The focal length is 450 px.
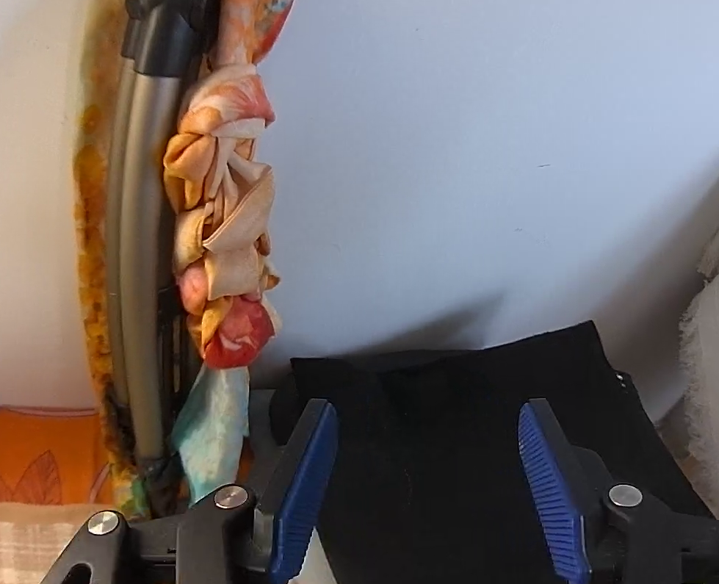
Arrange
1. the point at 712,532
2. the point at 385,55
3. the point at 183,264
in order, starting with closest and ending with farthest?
the point at 712,532
the point at 183,264
the point at 385,55

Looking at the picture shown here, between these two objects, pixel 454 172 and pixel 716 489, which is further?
pixel 716 489

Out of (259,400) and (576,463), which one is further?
(259,400)

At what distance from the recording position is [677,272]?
44.9cm

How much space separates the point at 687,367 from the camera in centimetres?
42.3

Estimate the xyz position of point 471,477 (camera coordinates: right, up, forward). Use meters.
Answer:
(0.068, -0.118, 0.261)

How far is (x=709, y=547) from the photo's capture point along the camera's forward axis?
0.175 ft

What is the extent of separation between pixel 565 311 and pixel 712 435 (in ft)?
0.834

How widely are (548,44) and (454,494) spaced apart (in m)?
0.277

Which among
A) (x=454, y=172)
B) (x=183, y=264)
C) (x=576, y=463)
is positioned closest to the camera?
(x=576, y=463)

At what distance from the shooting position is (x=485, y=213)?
0.976 ft

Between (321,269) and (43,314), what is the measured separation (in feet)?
0.616

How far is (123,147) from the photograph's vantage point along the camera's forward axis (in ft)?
0.492

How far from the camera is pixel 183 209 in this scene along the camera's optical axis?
0.159 m

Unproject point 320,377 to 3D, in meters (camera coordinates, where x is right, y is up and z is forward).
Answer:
(-0.027, -0.058, 0.303)

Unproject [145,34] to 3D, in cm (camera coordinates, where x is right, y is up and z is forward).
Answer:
(-7.4, 8.4, 12.0)

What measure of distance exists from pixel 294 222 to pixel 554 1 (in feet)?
0.651

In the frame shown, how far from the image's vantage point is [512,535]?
0.227m

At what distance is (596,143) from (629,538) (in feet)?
0.973

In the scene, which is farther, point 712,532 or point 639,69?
point 639,69

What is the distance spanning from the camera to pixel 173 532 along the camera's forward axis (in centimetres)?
7.5

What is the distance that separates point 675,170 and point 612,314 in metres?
0.190

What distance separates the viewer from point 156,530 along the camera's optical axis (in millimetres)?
75
